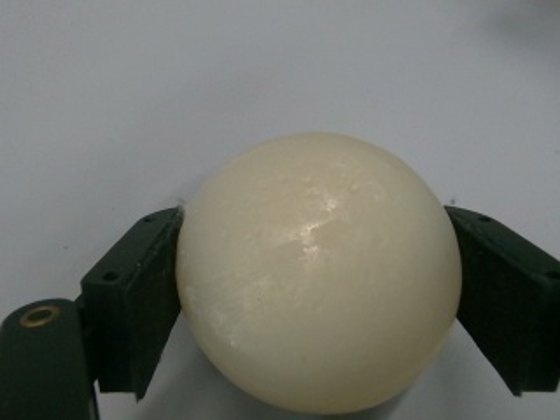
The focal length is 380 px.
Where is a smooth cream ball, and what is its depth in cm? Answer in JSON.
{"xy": [321, 265], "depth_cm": 7.1}
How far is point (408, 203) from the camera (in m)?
0.08
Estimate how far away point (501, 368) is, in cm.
7.6
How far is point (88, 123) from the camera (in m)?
0.14
